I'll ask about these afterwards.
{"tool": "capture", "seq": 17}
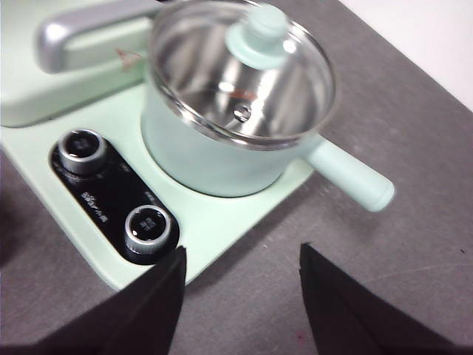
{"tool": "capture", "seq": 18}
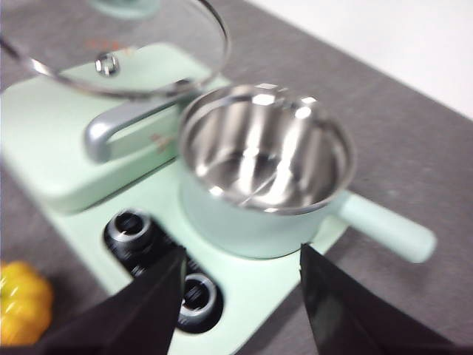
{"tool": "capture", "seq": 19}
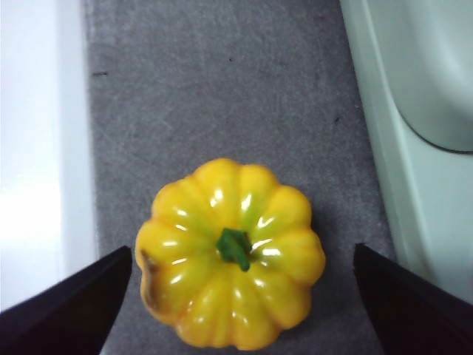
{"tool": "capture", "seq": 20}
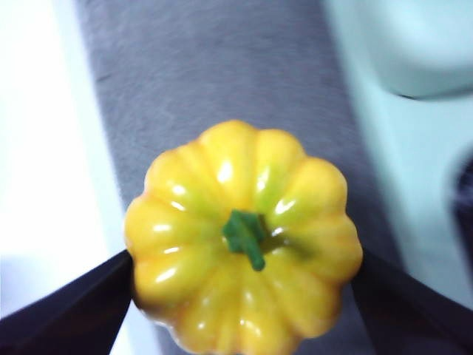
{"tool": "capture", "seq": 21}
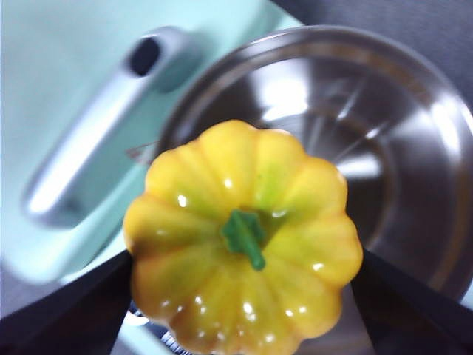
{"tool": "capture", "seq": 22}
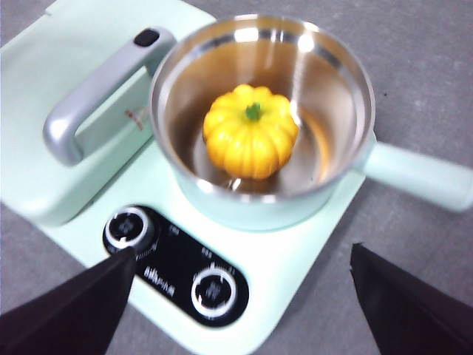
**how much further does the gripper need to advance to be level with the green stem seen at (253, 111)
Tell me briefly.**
Around 15.7 centimeters forward.

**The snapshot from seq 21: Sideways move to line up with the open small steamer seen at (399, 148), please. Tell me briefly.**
8.3 centimeters right.

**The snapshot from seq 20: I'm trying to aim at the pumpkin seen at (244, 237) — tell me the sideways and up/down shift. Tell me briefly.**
0.1 centimeters left and 2.8 centimeters up.

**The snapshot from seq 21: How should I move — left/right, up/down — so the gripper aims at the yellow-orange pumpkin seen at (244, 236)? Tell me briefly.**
Slide 0.1 centimeters left and 2.8 centimeters up.

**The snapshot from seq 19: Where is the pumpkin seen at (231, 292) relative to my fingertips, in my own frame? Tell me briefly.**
Head 0.5 centimeters left, 0.5 centimeters down and 1.3 centimeters back.

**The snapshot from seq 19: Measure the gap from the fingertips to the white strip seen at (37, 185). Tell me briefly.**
Roughly 13.2 centimeters.

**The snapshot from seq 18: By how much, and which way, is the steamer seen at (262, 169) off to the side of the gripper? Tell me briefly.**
Just about 2.2 centimeters right.

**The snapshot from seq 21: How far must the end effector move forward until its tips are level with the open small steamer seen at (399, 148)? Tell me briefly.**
That'd be 6.8 centimeters.

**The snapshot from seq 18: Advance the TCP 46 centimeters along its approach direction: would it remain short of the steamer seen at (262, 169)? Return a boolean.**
False

